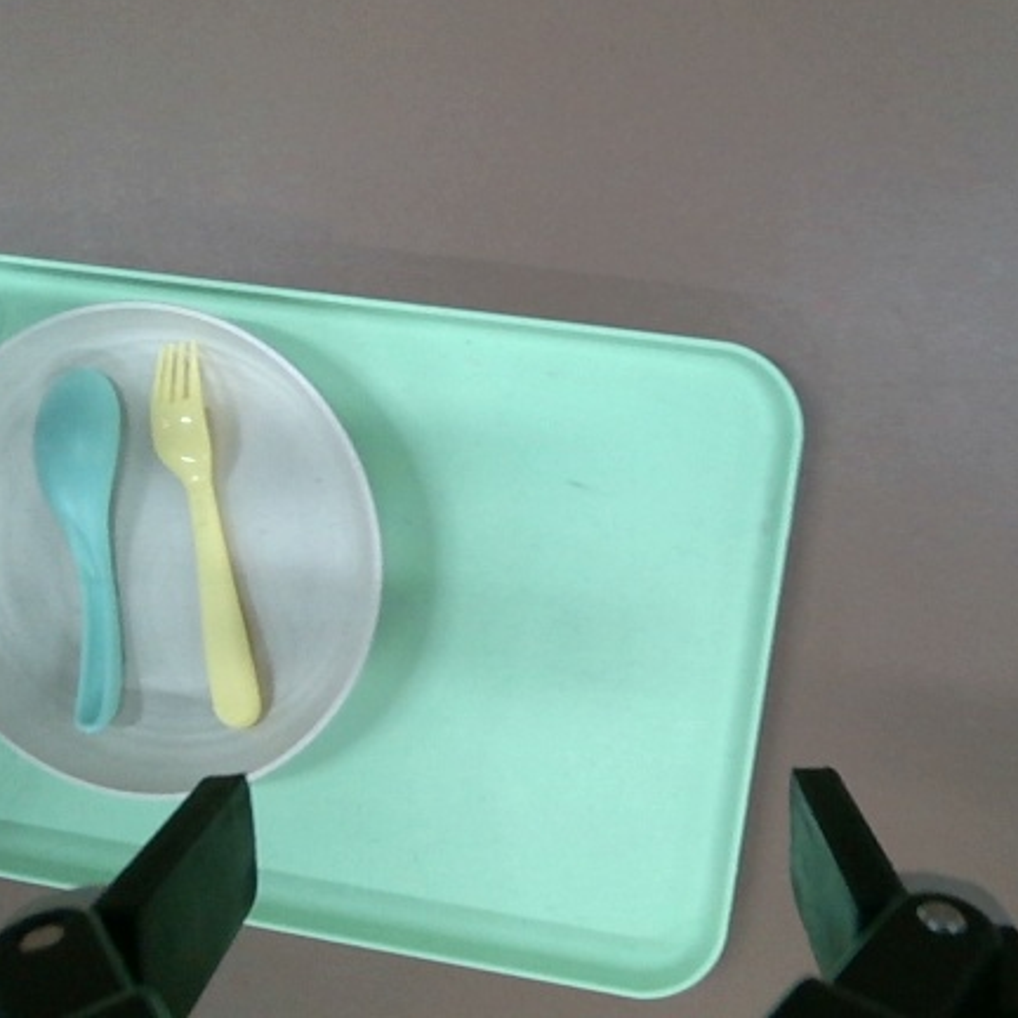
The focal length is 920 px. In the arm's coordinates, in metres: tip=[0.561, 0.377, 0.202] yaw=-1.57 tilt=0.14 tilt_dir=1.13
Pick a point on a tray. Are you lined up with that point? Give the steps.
Tray: pixel (578, 595)
Going straight down, the gripper lands at: (616, 578)
Error right in the image ≈ -0.016 m
Error up in the image ≈ -0.007 m
Image right, in the arm's axes = (cos(yaw), sin(yaw)) = (cos(-1.57), sin(-1.57)) = (0.001, -1.000)
Image up, in the arm's axes = (-sin(yaw), cos(yaw)) = (1.000, 0.001)
Move = error right · image right + error up · image up = -0.016 · (0.001, -1.000) + (-0.007) · (1.000, 0.001) = (-0.007, 0.016) m
Target = tip + move = (0.561, 0.377) + (-0.007, 0.016) = (0.554, 0.393) m
Length of the move = √((-0.007)² + 0.016²) = 0.017 m
Lined up (within 0.02 m)? 0.017 < 0.02, so yes
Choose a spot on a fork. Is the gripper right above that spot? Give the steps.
Fork: pixel (206, 550)
Going straight down, the gripper lands at: (616, 578)
Error right in the image ≈ -0.165 m
Error up in the image ≈ 0.012 m
Image right, in the arm's axes = (cos(yaw), sin(yaw)) = (cos(-1.57), sin(-1.57)) = (0.001, -1.000)
Image up, in the arm's axes = (-sin(yaw), cos(yaw)) = (1.000, 0.001)
Move = error right · image right + error up · image up = -0.165 · (0.001, -1.000) + 0.012 · (1.000, 0.001) = (0.012, 0.165) m
Target = tip + move = (0.561, 0.377) + (0.012, 0.165) = (0.573, 0.542) m
Length of the move = √(0.012² + 0.165²) = 0.165 m
Lined up (within 0.02 m)? 0.165 ≥ 0.02, so no
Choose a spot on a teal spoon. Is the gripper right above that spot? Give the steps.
Teal spoon: pixel (83, 524)
Going straight down, the gripper lands at: (616, 578)
Error right in the image ≈ -0.213 m
Error up in the image ≈ 0.023 m
Image right, in the arm's axes = (cos(yaw), sin(yaw)) = (cos(-1.57), sin(-1.57)) = (0.001, -1.000)
Image up, in the arm's axes = (-sin(yaw), cos(yaw)) = (1.000, 0.001)
Move = error right · image right + error up · image up = -0.213 · (0.001, -1.000) + 0.023 · (1.000, 0.001) = (0.023, 0.213) m
Target = tip + move = (0.561, 0.377) + (0.023, 0.213) = (0.584, 0.590) m
Length of the move = √(0.023² + 0.213²) = 0.214 m
Lined up (within 0.02 m)? 0.214 ≥ 0.02, so no
